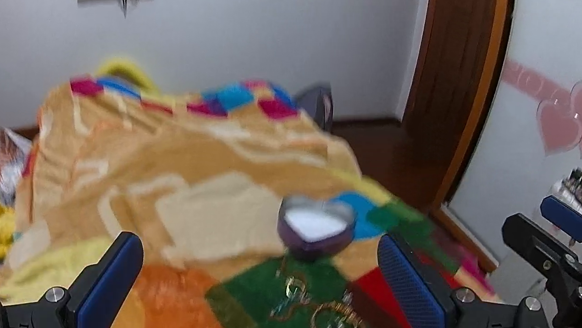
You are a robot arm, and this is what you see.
(1) Set the gripper width for the purple heart-shaped box: how wide is it, in cm?
Solution: 9.6
